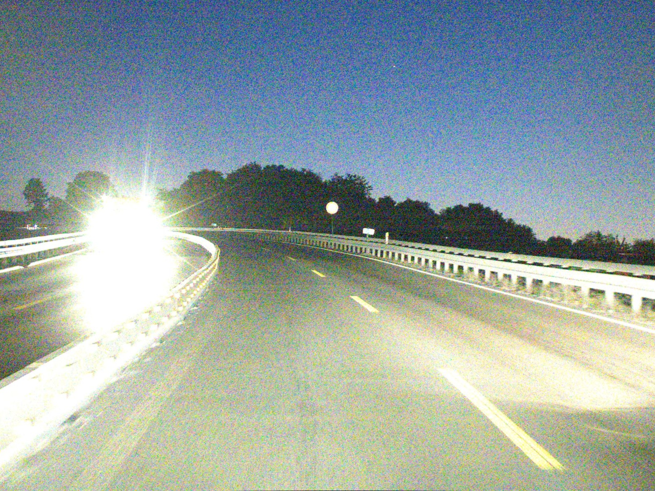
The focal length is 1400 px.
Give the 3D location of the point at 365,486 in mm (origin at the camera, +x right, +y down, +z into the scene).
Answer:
(224, 1399, 8199)

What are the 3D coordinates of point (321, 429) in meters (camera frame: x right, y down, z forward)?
(-0.04, 1.37, 10.53)

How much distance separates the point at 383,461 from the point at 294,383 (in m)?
4.58

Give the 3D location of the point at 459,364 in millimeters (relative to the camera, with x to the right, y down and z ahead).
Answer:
(1459, 1304, 15510)

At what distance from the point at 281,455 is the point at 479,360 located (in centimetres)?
708

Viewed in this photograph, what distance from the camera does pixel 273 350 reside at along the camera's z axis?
17007 millimetres

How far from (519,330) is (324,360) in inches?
227

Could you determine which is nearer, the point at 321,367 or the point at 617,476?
the point at 617,476

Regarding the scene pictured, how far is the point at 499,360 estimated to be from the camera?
1610 cm

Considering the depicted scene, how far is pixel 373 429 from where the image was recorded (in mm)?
10537

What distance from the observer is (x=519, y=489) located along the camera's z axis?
8.29m

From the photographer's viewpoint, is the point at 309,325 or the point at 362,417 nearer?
the point at 362,417

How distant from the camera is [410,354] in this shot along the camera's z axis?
54.7ft

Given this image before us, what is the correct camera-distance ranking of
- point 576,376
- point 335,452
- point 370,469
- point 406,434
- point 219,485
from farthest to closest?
point 576,376
point 406,434
point 335,452
point 370,469
point 219,485

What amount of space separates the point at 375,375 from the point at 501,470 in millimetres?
5491

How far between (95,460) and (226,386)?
412cm

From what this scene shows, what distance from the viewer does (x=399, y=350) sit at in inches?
680

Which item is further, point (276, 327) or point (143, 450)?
point (276, 327)

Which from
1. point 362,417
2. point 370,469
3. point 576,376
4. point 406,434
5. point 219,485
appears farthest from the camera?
point 576,376

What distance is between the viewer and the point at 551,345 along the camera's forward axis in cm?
1815

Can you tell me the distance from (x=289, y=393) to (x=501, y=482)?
437 cm

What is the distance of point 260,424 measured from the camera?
10.7 meters

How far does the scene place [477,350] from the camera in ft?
57.0
